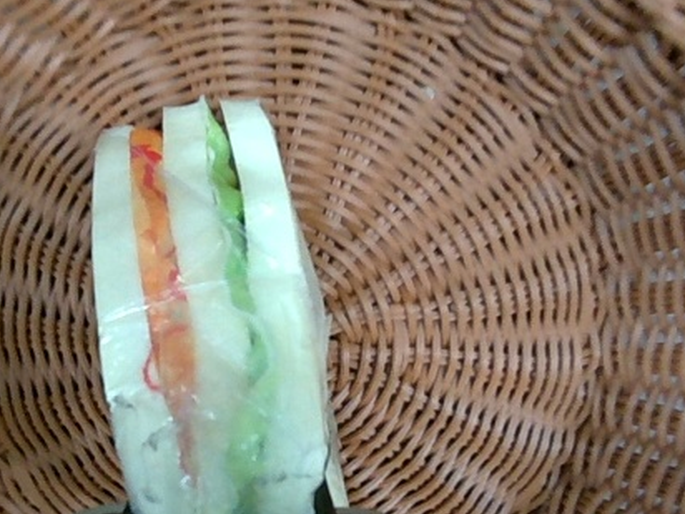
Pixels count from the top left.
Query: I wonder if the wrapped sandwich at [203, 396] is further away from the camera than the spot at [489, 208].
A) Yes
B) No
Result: B)
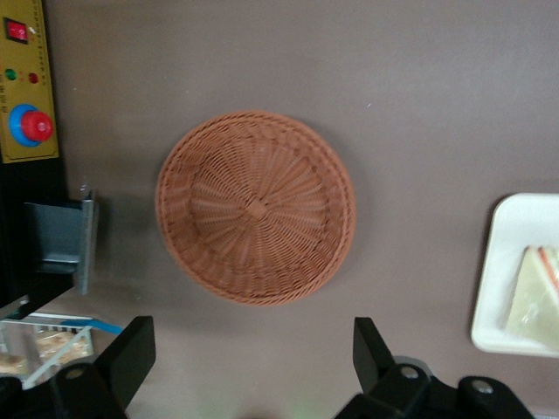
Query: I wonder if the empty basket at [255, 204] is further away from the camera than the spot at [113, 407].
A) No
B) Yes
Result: B)
